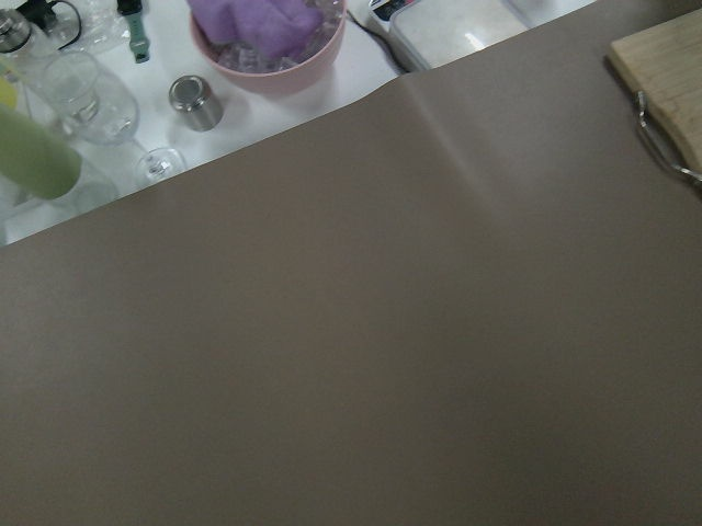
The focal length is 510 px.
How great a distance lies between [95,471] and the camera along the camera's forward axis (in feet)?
1.532

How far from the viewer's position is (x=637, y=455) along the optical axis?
0.424 metres

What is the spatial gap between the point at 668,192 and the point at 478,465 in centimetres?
31.6

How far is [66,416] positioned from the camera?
0.485 metres

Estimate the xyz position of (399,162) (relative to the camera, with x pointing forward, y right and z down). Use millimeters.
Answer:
(528, 50, -107)

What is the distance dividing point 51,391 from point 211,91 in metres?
0.395

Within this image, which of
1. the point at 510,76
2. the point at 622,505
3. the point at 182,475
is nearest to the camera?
the point at 622,505

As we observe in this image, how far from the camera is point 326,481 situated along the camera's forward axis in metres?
0.444

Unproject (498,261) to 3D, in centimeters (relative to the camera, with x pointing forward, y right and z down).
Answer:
(48.7, 14.0, -0.5)

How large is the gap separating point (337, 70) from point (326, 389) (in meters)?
0.439

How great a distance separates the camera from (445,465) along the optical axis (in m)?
0.438

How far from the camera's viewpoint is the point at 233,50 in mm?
635

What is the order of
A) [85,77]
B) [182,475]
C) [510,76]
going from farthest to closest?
[510,76] > [85,77] > [182,475]

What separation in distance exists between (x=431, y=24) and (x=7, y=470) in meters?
0.685

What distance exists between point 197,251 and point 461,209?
0.270 metres

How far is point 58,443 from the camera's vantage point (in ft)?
1.570

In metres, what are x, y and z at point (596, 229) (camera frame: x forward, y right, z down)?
(0.486, 0.233, -0.035)

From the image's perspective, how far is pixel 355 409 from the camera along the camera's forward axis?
0.460 meters

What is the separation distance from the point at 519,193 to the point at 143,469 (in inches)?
17.35

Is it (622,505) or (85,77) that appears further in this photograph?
(85,77)

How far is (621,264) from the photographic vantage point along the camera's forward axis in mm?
474
